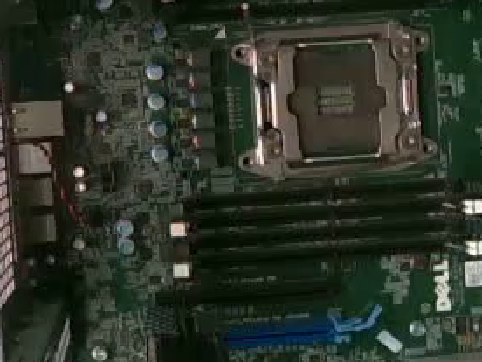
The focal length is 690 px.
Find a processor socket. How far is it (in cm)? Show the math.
Location: (337, 107)
Endpoints: (254, 107), (416, 94)
Span in the image = √((416 − 254)² + (107 − 94)²) = 163 px
True span ≈ 8.3 cm
Distance = focal length × true span / span in the image = 690 × 8.3 / 163 = 35.1 cm
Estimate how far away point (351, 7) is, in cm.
35.3
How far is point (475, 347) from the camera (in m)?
0.355
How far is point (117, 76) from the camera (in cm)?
35.3
